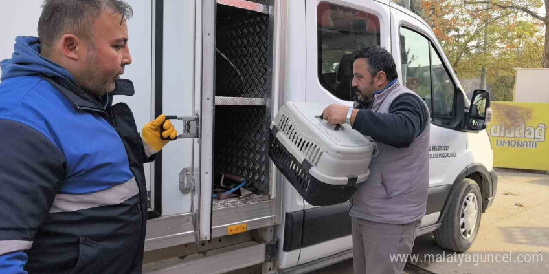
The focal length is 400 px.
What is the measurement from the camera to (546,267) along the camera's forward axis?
400cm

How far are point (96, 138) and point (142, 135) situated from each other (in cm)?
63

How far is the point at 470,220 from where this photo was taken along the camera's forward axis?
422 cm

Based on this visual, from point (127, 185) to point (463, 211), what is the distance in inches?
148

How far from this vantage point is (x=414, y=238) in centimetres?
228

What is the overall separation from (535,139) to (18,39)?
1031cm

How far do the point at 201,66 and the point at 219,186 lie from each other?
3.91 ft

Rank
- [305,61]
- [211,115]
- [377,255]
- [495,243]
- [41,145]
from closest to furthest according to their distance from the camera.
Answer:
[41,145] → [211,115] → [377,255] → [305,61] → [495,243]

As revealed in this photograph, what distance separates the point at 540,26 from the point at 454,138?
16.6m

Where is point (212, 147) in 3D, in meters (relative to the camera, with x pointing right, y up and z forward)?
(-0.29, -0.05, 1.88)

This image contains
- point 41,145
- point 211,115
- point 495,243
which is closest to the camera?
point 41,145

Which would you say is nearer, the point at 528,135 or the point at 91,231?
the point at 91,231

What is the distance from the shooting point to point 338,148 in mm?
1919

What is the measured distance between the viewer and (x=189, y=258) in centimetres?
231

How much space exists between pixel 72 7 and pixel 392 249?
1826 millimetres

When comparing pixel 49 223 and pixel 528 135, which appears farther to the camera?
pixel 528 135

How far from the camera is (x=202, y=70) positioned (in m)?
1.80

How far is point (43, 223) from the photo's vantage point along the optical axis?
3.57ft

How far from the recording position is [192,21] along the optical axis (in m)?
2.03

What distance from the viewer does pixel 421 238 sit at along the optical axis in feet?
15.7

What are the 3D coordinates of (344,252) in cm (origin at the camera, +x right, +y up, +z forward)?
(53, -87, 303)

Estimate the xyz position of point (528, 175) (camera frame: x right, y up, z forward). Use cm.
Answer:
(559, -85, 884)
